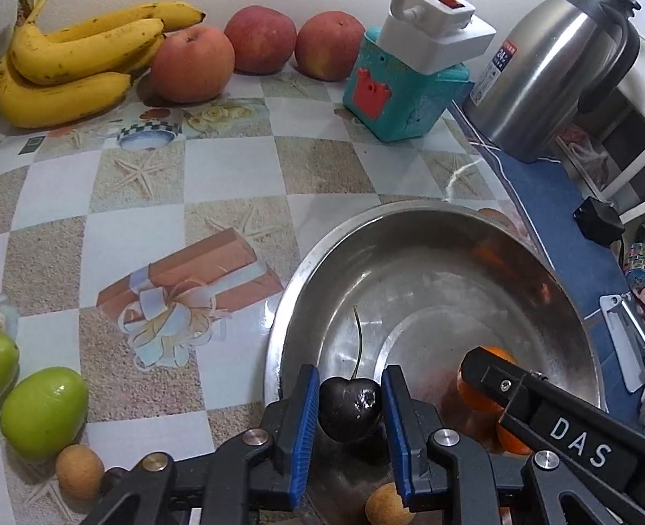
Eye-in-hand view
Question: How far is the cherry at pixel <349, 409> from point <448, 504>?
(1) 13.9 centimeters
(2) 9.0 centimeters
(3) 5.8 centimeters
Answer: 3

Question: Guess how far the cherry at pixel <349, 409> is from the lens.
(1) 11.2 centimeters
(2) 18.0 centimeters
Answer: 1

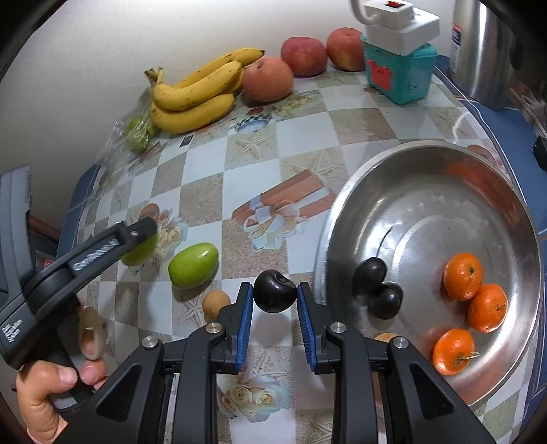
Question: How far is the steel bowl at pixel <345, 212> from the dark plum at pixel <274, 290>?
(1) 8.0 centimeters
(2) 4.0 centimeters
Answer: 1

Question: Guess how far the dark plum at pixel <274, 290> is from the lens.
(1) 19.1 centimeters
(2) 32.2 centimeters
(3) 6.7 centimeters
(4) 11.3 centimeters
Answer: 4

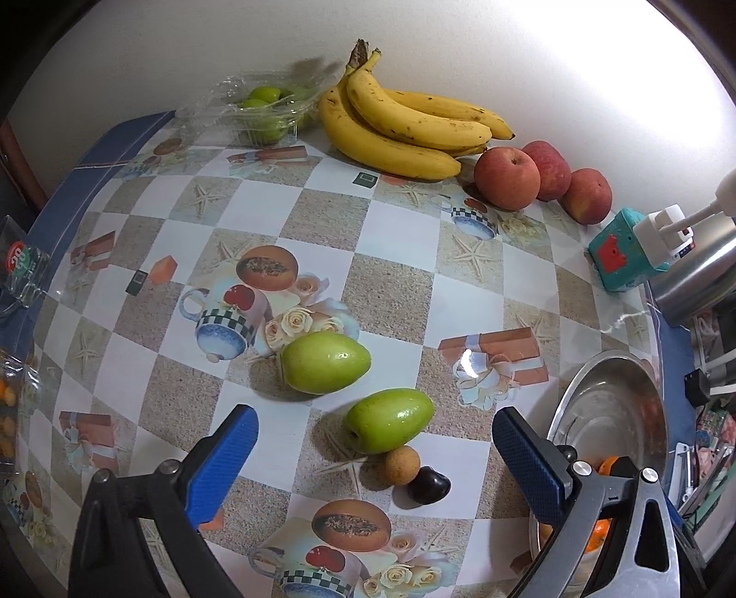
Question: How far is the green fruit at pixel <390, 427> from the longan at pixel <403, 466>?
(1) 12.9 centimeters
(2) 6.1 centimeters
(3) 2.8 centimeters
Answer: 3

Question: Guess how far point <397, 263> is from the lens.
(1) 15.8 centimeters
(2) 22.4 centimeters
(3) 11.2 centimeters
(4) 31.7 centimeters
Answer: 2

